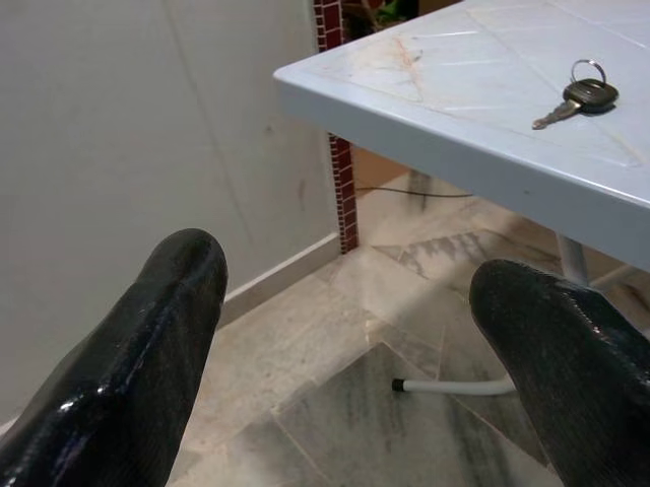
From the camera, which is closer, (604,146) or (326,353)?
(604,146)

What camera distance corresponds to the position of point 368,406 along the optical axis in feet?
3.021

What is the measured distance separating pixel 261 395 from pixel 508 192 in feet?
2.725

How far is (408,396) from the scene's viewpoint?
3.046ft

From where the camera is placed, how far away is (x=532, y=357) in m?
0.081

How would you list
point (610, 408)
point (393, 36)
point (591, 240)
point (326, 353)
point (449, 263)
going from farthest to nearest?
point (449, 263) → point (326, 353) → point (393, 36) → point (591, 240) → point (610, 408)

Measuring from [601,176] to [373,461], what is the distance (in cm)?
76.7

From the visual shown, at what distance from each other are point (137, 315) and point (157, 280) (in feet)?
0.034

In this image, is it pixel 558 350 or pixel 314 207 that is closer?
pixel 558 350

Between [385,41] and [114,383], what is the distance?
0.555 m

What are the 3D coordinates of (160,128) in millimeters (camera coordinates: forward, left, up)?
(824, 337, 224)

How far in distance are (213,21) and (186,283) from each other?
865 mm

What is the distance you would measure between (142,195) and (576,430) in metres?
0.905

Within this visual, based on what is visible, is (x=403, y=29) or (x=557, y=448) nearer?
(x=557, y=448)

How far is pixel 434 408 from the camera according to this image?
0.902m

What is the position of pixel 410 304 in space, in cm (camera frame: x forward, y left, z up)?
(112.0, -21.9, -17.4)

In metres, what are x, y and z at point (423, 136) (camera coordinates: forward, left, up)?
(0.338, -0.076, 0.085)

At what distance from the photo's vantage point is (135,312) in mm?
67

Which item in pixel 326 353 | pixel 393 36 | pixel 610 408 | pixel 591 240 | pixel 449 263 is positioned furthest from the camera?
pixel 449 263

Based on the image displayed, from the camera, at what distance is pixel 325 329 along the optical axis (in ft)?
3.568

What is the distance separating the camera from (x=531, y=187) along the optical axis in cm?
28.3

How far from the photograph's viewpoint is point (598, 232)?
261mm

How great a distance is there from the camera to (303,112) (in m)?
0.459
